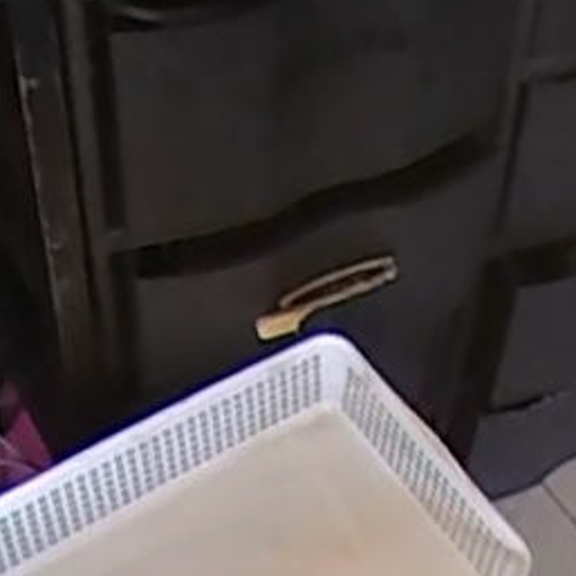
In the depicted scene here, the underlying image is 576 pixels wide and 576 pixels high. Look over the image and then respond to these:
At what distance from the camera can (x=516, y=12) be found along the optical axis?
935 mm

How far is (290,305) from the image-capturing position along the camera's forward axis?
3.171 feet

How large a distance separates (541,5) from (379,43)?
0.183 metres

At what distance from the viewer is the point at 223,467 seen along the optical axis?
1026mm

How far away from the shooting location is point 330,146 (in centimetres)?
89.1

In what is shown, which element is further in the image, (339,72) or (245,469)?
(245,469)

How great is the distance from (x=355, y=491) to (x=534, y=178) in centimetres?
30.6

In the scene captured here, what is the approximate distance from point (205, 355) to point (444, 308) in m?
0.225

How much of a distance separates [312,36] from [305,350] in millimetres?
276

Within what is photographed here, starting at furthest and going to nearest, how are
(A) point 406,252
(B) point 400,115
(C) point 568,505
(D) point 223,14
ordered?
(C) point 568,505
(A) point 406,252
(B) point 400,115
(D) point 223,14

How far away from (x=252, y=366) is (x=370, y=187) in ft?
0.520

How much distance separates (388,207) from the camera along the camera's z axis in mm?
949

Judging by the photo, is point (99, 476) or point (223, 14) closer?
point (223, 14)

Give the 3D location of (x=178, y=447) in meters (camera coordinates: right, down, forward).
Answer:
(-0.079, 0.115, 0.987)

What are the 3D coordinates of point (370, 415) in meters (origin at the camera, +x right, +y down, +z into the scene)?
(0.063, 0.096, 1.010)

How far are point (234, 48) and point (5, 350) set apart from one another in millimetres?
683

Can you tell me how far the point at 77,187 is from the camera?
0.827 meters

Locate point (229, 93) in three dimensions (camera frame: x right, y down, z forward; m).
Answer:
(-0.035, -0.118, 0.812)

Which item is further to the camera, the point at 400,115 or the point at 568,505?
the point at 568,505

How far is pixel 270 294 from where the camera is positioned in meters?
0.962

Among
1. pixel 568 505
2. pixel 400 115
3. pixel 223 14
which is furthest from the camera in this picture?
pixel 568 505

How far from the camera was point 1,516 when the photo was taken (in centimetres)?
91.6

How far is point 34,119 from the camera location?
2.559ft
